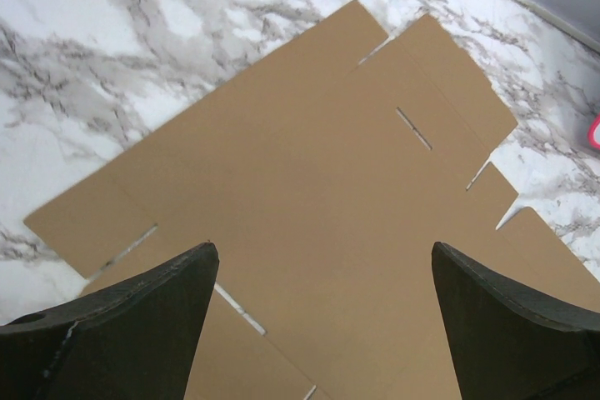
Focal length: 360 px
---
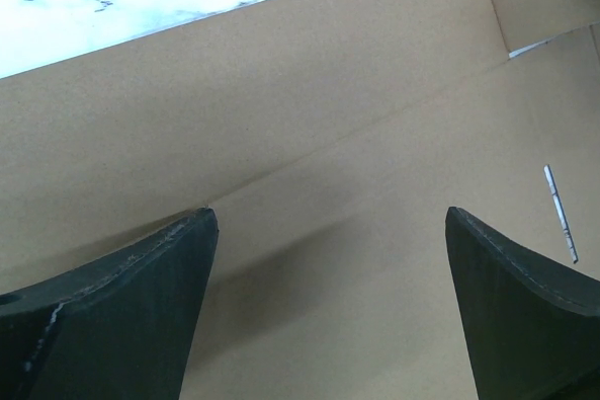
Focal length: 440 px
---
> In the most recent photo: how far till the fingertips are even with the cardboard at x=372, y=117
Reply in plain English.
For the fingertips to be even with the cardboard at x=372, y=117, the arm must advance 0.05 m.
